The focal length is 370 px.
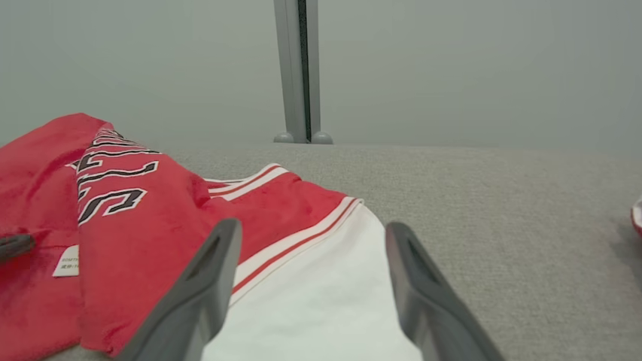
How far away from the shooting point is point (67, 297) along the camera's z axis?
18.8 centimetres

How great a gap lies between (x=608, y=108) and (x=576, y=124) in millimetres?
49

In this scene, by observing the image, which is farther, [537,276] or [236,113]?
[236,113]

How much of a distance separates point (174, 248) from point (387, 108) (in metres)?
0.507

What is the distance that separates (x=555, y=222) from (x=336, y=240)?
0.160m

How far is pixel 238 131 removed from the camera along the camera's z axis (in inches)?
26.89

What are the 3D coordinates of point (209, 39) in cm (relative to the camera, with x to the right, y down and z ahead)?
(-18.3, -23.0, 61.4)

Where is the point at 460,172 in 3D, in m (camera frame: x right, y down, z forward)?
(0.121, -0.007, 0.322)

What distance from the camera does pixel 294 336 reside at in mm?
172

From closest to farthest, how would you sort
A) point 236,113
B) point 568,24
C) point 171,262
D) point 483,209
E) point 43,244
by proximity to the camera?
point 171,262 → point 43,244 → point 483,209 → point 568,24 → point 236,113

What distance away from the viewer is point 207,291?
78 millimetres

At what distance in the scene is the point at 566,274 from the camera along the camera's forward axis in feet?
0.690

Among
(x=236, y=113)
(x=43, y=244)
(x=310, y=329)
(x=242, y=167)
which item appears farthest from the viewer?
(x=236, y=113)

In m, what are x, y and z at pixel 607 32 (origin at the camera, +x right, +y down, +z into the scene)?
(0.416, -0.215, 0.541)

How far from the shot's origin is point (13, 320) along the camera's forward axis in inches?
6.89

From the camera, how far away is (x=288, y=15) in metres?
0.588

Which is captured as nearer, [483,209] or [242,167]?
[483,209]

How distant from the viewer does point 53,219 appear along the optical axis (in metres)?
0.238

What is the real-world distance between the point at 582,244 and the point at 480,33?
0.429 meters

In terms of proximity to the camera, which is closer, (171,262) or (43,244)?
(171,262)

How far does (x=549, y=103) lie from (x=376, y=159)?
0.419 metres

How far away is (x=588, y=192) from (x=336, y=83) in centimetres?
42.7

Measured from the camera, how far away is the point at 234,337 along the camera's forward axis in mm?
172
